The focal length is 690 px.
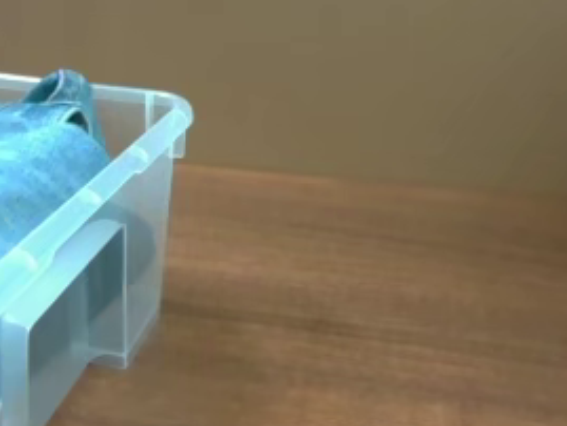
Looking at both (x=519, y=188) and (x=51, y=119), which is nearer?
(x=51, y=119)

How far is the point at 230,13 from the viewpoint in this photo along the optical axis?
1.887 ft

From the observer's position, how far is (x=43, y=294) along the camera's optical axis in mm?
258

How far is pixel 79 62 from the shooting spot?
0.611m

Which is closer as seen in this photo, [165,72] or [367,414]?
[367,414]

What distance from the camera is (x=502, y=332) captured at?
0.435m

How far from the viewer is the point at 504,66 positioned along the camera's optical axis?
57.3 cm

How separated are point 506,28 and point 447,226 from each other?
0.171m

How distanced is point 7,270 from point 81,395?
152mm

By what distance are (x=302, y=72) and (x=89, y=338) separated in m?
0.311

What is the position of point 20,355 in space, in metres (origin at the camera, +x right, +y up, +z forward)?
(-0.095, -0.051, 0.247)

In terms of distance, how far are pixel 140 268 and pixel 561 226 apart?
0.362 m

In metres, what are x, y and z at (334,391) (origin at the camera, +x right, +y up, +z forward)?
(0.028, -0.098, 0.379)

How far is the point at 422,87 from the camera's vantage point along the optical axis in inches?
23.20

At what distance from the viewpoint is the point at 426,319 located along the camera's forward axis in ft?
1.452

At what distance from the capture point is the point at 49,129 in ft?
1.119

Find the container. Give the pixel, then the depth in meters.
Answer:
[112,173], 0.312 meters

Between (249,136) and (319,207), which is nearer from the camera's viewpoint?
(319,207)
